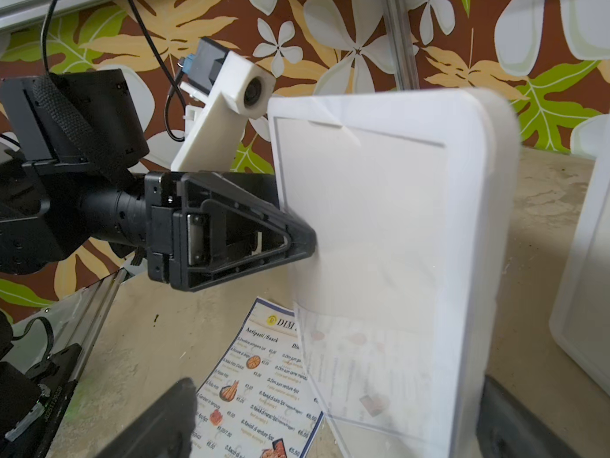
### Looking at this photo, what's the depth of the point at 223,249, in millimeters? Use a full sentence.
From the viewpoint of this photo, the point at 223,249 is 189 millimeters away.

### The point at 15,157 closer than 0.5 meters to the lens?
yes

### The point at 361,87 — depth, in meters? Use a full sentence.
The distance from the camera to the point at 361,87 is 0.670 meters.

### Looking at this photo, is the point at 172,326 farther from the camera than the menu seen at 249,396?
yes

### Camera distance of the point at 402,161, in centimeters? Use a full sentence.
The camera sees the point at 402,161 at a depth of 8.8 centimeters.

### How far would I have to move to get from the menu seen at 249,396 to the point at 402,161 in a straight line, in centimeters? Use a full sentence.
A string stretched from the menu seen at 249,396 to the point at 402,161 would measure 27.0 centimeters.

